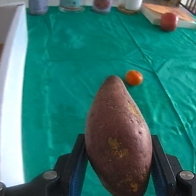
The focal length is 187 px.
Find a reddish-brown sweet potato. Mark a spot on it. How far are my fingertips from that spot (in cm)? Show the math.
Where the fingertips would meet: pixel (116, 140), depth ≈ 13.1 cm
Reddish-brown sweet potato: pixel (118, 142), depth ≈ 9.0 cm
Ahead = object depth - fingertip depth = 9.0 - 13.1 = -4.1 cm
Right of the fingertips ≈ 0.1 cm
Down from the fingertips ≈ -0.9 cm
Straight-line distance = √(ahead² + right² + down²) = √((-4.1)² + 0.1² + (-0.9)²) = 4.2 cm
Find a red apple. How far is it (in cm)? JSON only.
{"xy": [169, 21], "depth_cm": 56.1}
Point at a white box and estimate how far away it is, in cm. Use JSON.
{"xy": [4, 103], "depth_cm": 18.2}
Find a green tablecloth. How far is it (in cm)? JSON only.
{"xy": [89, 61], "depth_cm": 40.7}
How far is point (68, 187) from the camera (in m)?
0.072
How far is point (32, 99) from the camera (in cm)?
30.7
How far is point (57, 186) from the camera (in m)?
0.073
